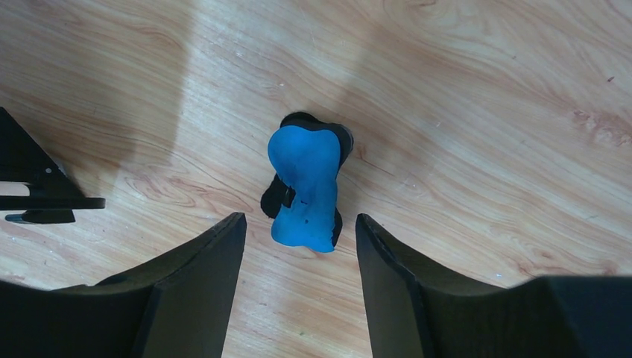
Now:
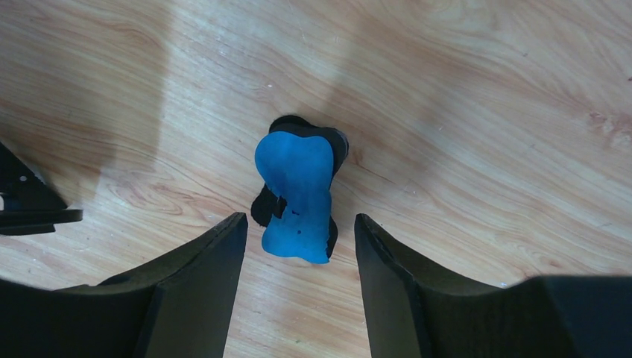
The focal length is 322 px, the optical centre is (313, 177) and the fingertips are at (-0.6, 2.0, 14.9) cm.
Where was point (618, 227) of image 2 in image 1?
[604, 219]
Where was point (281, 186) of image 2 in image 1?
[291, 177]
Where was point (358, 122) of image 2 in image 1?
[362, 119]
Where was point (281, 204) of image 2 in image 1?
[290, 195]
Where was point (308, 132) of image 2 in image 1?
[317, 126]
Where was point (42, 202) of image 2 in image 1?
[64, 193]
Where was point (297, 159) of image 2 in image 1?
[307, 152]
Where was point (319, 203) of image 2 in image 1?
[326, 193]
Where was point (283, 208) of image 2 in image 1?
[292, 198]
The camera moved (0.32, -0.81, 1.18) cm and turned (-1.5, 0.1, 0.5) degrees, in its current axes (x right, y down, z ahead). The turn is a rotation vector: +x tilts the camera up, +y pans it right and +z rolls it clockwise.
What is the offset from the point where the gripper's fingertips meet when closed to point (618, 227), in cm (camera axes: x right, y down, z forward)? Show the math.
Same point in image 1: (604, 219)
Lens distortion: small
Without the rotation = (604, 219) rotated by (1.5, -0.1, -0.5) degrees = (602, 208)
Disparity in y = 208 − 227 = -19 px
Pixels from centre = 208 − 177 = 31 px
Depth = (focal length × move down − pixels from centre × move ahead) ÷ disparity = (322 × (-0.81) − 31 × 1.18) ÷ (-19) = (-260.82 − 36.58) ÷ (-19) = -297.4 ÷ (-19) = 15.7 cm
Right of the camera ≈ 15.1 cm
Down from the camera ≈ 2.5 cm
From the fingertips = (right, down, depth) − fingertips = (15.1, 2.5, 15.7) − (-0.6, 2.0, 14.9) = (15.7, 0.5, 0.8) cm
Between the fingers? no
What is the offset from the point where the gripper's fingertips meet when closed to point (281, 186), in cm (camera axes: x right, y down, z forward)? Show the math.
Same point in image 1: (291, 177)
Lens distortion: small
Without the rotation = (291, 177) rotated by (1.5, -0.1, -0.5) degrees = (290, 169)
Disparity in y = 169 − 186 = -17 px
Pixels from centre = 169 − 177 = -8 px
Depth = (focal length × move down − pixels from centre × move ahead) ÷ disparity = (322 × (-0.81) − (-8) × 1.18) ÷ (-17) = (-260.82 − (-9.44)) ÷ (-17) = -251.38 ÷ (-17) = 14.8 cm
Right of the camera = (x − centre x) × depth ÷ focal length = (281 − 313) × 14.8 ÷ 322 = -1.5 cm
Down from the camera = (y − centre y) × depth ÷ focal length = (186 − 177) × 14.8 ÷ 322 = 0.4 cm
From the fingertips = (right, down, depth) − fingertips = (-1.5, 0.4, 14.8) − (-0.6, 2.0, 14.9) = (-0.9, -1.6, -0.1) cm
Between the fingers? maybe
